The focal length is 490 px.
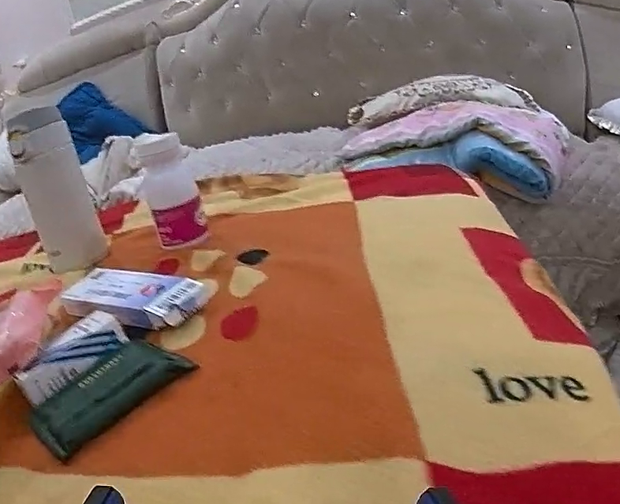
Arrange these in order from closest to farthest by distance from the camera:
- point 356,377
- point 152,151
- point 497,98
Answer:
point 356,377 → point 152,151 → point 497,98

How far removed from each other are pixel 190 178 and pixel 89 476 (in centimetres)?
30.2

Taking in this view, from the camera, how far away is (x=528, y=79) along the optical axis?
4.661 ft

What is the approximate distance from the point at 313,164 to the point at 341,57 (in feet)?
1.883

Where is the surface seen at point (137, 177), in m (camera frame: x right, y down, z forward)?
(-0.500, -0.240, 1.380)

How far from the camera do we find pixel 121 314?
314 mm

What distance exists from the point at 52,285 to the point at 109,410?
0.248 m

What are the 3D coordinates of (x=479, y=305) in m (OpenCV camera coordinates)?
(0.101, 0.028, 0.277)

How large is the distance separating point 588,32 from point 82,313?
1.767m

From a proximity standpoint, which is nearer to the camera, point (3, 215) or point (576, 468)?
point (576, 468)

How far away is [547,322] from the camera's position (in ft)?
0.844

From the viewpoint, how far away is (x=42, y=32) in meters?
1.858

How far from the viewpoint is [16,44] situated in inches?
74.25

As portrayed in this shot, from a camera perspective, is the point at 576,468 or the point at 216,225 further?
the point at 216,225

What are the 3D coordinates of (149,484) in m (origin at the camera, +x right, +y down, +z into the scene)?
(-0.069, 0.098, 0.183)

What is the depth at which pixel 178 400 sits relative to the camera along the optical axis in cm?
23.6

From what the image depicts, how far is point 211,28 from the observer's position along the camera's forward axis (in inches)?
62.21

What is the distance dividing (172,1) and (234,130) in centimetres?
68.2

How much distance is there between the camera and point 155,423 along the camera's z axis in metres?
0.221

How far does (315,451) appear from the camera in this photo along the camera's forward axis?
7.31 inches

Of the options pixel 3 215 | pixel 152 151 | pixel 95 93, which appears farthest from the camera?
pixel 95 93

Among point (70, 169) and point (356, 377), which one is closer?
point (356, 377)

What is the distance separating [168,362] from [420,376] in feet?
0.449
